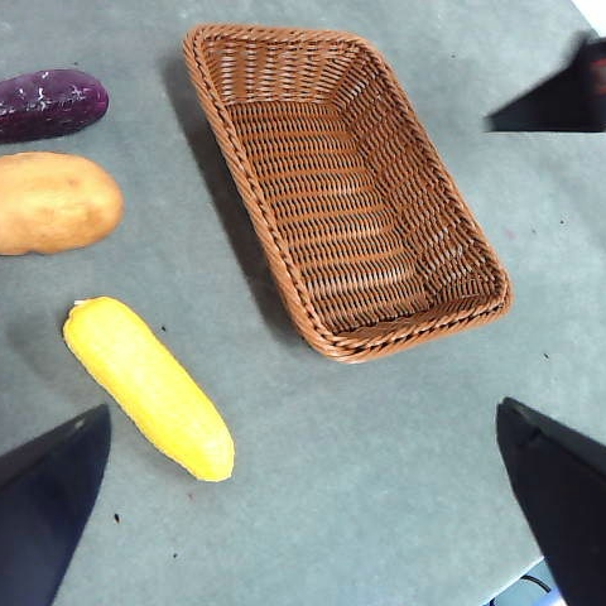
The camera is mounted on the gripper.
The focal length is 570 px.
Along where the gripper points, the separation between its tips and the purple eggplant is 11.5 in.
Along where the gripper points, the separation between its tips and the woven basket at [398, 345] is 9.2 in.
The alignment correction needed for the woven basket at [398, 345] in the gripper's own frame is 2.4 in to the right and 3.5 in down.
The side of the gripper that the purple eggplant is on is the left.
